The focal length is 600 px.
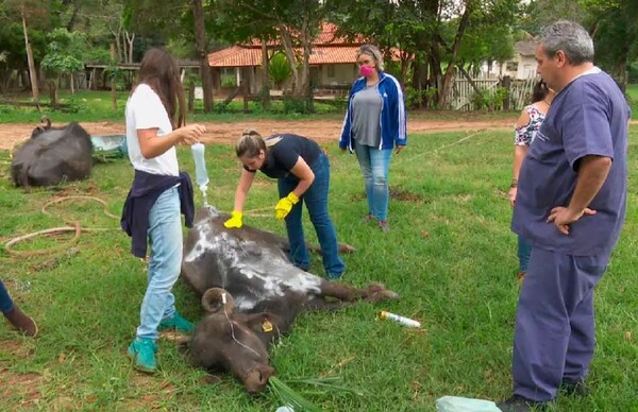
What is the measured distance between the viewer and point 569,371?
299 cm

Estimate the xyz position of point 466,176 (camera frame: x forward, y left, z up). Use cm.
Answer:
(834, -203, 40)

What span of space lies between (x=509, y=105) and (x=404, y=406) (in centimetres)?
2005

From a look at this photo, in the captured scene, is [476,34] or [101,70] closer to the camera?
[476,34]

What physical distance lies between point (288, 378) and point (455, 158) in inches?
297

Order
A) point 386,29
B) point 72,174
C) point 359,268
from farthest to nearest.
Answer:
point 386,29, point 72,174, point 359,268

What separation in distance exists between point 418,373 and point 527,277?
851 millimetres

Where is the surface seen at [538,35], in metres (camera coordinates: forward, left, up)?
(2.60, -0.94, 0.73)

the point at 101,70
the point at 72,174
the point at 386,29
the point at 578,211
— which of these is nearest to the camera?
the point at 578,211

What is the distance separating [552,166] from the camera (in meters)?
2.63

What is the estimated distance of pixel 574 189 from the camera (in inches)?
99.7

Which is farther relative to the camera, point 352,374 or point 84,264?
point 84,264

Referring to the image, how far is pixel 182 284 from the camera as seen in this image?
4.37m

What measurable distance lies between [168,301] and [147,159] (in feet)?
3.41

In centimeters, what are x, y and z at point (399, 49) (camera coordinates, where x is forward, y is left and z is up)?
(1956, -260, 508)

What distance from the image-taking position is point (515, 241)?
534 cm

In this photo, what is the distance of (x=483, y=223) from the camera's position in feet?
19.5

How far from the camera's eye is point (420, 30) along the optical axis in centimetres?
1827

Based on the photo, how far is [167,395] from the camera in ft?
10.1

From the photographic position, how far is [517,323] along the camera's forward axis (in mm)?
2805

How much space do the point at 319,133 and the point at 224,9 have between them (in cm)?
831

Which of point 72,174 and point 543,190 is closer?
point 543,190

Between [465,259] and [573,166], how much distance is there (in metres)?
2.52
